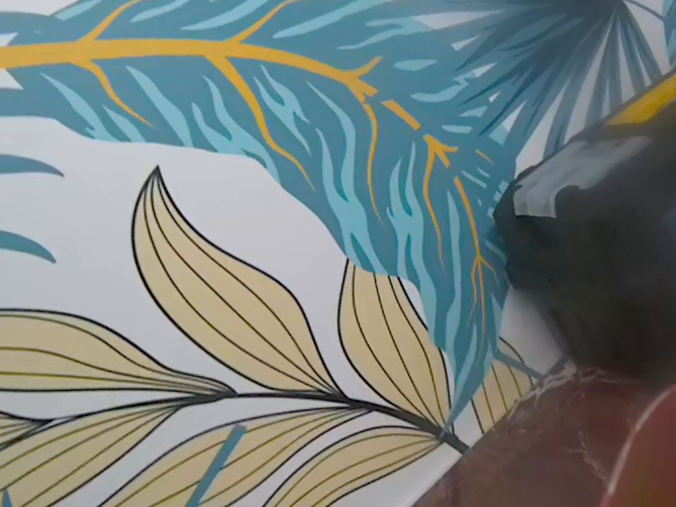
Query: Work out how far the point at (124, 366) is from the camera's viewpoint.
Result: 0.592 m
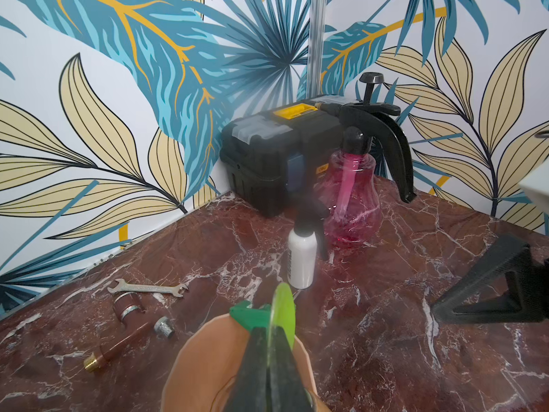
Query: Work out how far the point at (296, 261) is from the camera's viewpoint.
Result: 0.385 m
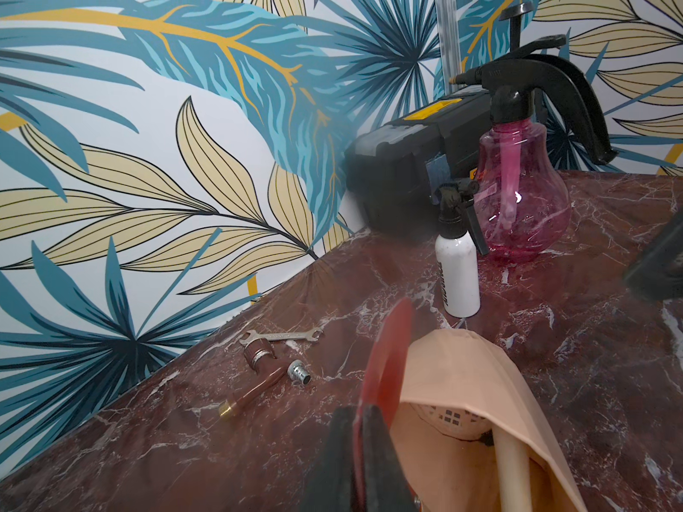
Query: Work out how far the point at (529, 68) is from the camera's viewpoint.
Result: 0.307 m
